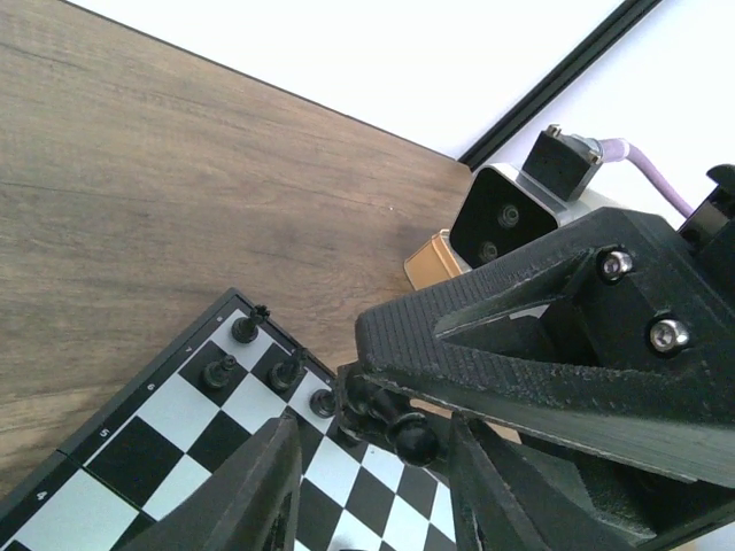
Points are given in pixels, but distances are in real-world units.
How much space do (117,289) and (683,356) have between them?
28.8cm

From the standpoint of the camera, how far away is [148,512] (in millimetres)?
205

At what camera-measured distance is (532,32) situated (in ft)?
2.229

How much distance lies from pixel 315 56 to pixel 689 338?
0.589 m

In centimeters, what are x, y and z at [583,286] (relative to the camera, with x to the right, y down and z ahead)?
(5.4, 0.2, 11.4)

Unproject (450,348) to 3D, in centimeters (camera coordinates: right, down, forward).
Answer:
(1.5, 1.4, 8.9)

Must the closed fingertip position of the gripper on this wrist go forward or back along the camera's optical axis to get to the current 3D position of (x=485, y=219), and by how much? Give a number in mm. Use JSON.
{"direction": "forward", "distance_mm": 80}

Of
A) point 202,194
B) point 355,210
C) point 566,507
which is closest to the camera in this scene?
point 566,507

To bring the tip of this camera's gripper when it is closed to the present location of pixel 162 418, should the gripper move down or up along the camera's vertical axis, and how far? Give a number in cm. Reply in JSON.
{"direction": "down", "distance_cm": 3.8}

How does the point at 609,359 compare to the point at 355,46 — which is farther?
the point at 355,46

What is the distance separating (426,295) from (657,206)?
714mm

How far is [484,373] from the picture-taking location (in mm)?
85

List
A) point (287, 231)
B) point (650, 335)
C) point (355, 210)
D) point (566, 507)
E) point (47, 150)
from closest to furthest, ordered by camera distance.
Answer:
point (566, 507) < point (650, 335) < point (47, 150) < point (287, 231) < point (355, 210)

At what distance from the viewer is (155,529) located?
0.180ft

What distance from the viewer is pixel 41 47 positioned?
34.8 cm

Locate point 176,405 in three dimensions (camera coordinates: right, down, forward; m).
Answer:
(-0.106, 0.068, 0.241)

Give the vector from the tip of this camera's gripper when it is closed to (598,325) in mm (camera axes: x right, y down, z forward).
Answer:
(55, -23, 15)

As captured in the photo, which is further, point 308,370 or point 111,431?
point 308,370

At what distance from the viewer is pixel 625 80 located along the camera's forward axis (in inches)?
27.88

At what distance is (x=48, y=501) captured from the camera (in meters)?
0.186

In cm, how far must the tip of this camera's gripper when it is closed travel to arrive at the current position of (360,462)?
21.7

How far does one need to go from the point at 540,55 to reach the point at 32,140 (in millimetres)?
714

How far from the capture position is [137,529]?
0.652ft

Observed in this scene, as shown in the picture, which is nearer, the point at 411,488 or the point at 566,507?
the point at 566,507

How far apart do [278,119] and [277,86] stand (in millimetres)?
112

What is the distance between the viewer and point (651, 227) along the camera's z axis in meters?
0.113

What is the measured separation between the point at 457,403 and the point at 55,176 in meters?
0.317
